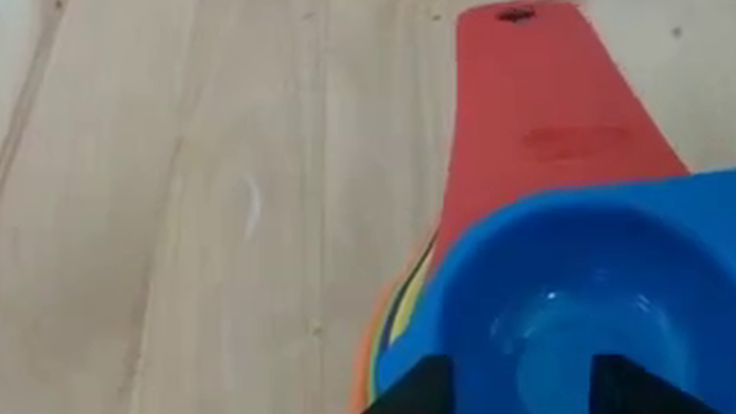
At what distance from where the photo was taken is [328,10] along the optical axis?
0.797 feet

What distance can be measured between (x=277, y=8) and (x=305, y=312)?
4.32 inches

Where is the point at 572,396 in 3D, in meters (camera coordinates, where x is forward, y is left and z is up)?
(0.101, -0.029, -0.027)

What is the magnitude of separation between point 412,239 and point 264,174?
4.4 centimetres

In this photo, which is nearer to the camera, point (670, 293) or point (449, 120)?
point (670, 293)

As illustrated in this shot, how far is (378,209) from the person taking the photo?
0.646 feet

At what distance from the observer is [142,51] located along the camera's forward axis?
0.230m

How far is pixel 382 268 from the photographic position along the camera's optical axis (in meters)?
0.186

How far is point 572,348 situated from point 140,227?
0.409 feet

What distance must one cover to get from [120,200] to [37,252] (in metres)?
0.023

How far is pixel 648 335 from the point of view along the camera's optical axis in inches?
4.13

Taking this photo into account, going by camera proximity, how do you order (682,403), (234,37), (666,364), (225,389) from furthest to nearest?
1. (234,37)
2. (225,389)
3. (666,364)
4. (682,403)

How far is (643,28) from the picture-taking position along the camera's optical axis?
24.1 cm

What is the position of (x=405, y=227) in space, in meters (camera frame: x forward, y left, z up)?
(0.193, -0.010, -0.006)

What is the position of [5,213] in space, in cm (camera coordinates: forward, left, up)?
(19.5, 9.0, -0.2)

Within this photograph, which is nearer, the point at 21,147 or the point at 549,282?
the point at 549,282

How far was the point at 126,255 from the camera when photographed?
0.618 feet

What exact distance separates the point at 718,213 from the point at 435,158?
106 mm

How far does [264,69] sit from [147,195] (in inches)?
2.12

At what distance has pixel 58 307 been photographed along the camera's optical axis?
179 millimetres

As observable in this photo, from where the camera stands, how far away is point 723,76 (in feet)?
0.752

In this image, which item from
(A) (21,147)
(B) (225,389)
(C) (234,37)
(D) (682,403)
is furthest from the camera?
(C) (234,37)

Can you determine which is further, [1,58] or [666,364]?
[1,58]
